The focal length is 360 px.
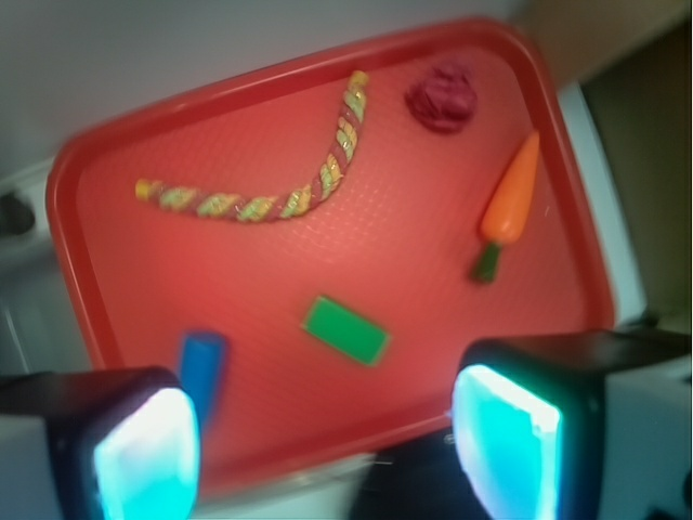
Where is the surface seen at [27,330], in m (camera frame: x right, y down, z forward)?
(-0.252, 0.055, 0.279)

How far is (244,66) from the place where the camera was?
0.27 metres

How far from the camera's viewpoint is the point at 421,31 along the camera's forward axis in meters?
0.27

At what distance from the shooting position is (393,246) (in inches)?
10.98

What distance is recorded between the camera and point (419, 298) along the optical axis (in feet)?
0.92

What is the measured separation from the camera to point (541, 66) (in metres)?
0.27

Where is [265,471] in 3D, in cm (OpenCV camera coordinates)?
(-5.0, 16.1, 27.3)

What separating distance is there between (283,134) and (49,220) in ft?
0.64

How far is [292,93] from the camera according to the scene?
0.28 m

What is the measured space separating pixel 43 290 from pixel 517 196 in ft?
1.26

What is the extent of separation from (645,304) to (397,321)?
0.22 metres

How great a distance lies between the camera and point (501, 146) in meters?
0.28

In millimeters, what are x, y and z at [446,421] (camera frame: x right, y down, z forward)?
(92, 122, 274)

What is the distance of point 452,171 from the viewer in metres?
0.28

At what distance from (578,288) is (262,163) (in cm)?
27.3

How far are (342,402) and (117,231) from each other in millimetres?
223

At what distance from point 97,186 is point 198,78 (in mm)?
117

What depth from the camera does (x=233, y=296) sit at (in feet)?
0.91
